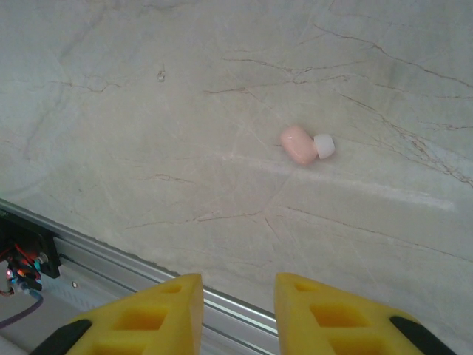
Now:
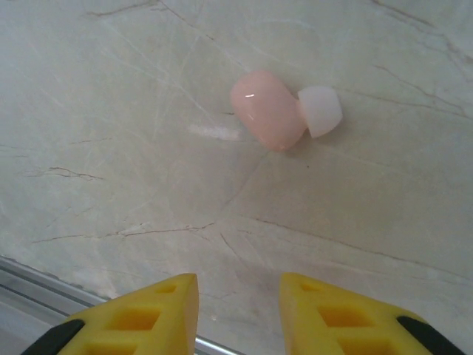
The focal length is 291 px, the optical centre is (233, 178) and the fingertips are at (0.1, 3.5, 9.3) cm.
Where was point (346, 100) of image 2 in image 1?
[338, 141]
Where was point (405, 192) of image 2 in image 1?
[371, 191]
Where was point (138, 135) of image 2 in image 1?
[221, 155]
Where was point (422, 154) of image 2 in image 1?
[377, 169]
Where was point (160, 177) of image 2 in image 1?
[231, 180]
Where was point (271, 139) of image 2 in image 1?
[299, 159]
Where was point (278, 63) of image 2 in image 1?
[304, 121]
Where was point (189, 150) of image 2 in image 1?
[251, 165]
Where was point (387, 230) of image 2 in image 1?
[363, 213]
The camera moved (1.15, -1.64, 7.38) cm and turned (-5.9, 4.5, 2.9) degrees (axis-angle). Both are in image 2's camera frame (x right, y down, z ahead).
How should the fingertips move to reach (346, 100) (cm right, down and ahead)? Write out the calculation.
In image 1: (338, 141)
Lens distortion: small
Without the rotation = (338, 141) rotated by (5.9, -4.5, -2.9) degrees = (312, 107)
Shift in x = 312 - 346 = -34 px
Pixels from centre = 312 - 233 = 79 px
Depth = (focal length * move right - pixels from centre * move ahead) / shift = (291 * 1.15 - 79 * 7.38) / (-34) = (334.65 - 583.02) / (-34) = -248.37 / (-34) = 7.3 cm
Right of the camera = (x - centre x) * depth / focal length = (346 - 233) * 7.3 / 291 = 2.8 cm
Down from the camera = (y - centre y) * depth / focal length = (100 - 178) * 7.3 / 291 = -2.0 cm
Offset = (right, down, depth) - fingertips = (2.8, -2.0, 7.3) - (0.1, 3.5, 9.3) = (2.7, -5.5, -2.0) cm
Between the fingers? no
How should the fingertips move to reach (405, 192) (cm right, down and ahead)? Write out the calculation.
In image 1: (371, 191)
Lens distortion: small
Without the rotation = (371, 191) rotated by (5.9, -4.5, -2.9) degrees = (344, 155)
Shift in x = 344 - 405 = -61 px
Pixels from centre = 344 - 233 = 111 px
Depth = (focal length * move right - pixels from centre * move ahead) / shift = (291 * 1.15 - 111 * 7.38) / (-61) = (334.65 - 819.18) / (-61) = -484.53 / (-61) = 7.9 cm
Right of the camera = (x - centre x) * depth / focal length = (405 - 233) * 7.9 / 291 = 4.7 cm
Down from the camera = (y - centre y) * depth / focal length = (192 - 178) * 7.9 / 291 = 0.4 cm
Offset = (right, down, depth) - fingertips = (4.7, 0.4, 7.9) - (0.1, 3.5, 9.3) = (4.6, -3.1, -1.4) cm
Between the fingers? no
